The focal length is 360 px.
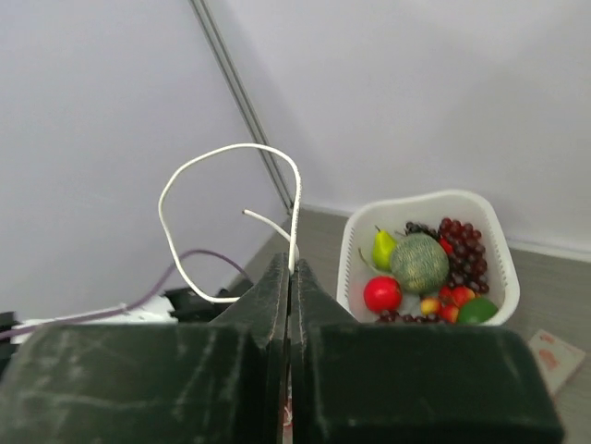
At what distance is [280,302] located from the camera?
0.10 metres

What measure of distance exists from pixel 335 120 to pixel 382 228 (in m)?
0.28

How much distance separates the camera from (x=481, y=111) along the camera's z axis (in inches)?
25.92

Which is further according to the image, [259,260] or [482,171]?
[259,260]

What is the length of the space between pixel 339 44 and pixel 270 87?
24.6 cm

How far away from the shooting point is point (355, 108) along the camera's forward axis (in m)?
0.81

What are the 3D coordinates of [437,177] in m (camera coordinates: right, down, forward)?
(0.317, -0.100, 0.815)

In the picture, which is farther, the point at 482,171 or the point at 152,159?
the point at 152,159

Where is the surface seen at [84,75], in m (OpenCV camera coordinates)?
(-0.416, -0.286, 0.700)

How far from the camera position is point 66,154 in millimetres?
701

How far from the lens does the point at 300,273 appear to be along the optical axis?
0.399ft

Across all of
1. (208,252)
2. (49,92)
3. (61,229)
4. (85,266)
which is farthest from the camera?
(208,252)

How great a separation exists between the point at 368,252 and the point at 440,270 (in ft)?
0.56

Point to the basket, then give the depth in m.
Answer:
(416, 201), 0.787 m

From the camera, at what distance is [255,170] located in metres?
1.09

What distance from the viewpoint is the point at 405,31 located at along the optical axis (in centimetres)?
64.0

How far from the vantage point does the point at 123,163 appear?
0.79 meters

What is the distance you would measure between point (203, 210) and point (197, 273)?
6.83 inches
